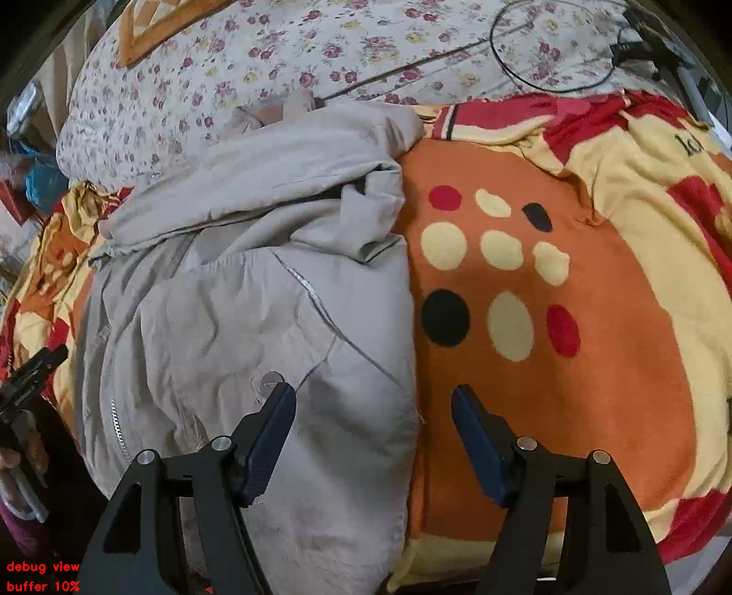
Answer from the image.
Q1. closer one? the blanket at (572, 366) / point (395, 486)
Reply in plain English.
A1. Between the blanket at (572, 366) and point (395, 486), the one more in the foreground is point (395, 486).

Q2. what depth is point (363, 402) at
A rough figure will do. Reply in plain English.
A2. From where the picture was taken, point (363, 402) is about 122 millimetres away.

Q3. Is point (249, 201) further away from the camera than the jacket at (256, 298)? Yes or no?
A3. Yes.

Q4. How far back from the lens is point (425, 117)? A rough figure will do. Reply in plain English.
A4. Seen from the camera, point (425, 117) lies at a depth of 306 millimetres.

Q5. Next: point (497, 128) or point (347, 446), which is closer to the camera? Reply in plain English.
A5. Between point (497, 128) and point (347, 446), the lens is nearest to point (347, 446).

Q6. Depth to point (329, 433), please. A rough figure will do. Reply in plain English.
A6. As far as I can tell, point (329, 433) is 120 millimetres from the camera.

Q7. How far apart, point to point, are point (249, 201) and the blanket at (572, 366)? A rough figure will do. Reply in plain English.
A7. Measured in 3D, the distance from point (249, 201) to the blanket at (572, 366) is 247 millimetres.

